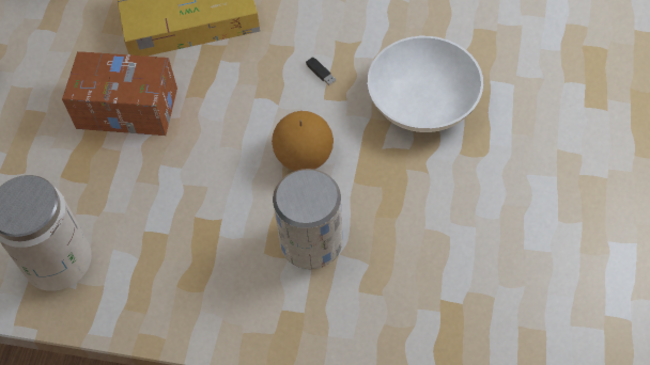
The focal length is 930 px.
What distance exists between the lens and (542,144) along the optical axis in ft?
3.777

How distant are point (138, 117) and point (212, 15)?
182 mm

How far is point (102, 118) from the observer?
1160 mm

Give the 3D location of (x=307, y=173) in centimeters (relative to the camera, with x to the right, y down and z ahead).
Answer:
(-1.9, -1.0, 101.3)

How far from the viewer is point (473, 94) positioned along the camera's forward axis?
1.161m

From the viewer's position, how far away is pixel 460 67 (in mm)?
1186

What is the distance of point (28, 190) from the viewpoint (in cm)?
98.1

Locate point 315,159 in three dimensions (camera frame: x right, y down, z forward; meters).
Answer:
(-0.011, -0.027, 1.101)

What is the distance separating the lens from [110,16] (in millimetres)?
1284

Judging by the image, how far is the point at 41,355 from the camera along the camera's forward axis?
1.912m

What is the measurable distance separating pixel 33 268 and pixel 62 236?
0.056 m

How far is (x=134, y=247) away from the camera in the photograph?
1.098m

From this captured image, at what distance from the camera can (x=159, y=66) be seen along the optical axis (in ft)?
3.776

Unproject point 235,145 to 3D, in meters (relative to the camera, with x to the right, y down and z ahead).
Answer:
(-0.113, -0.047, 1.167)
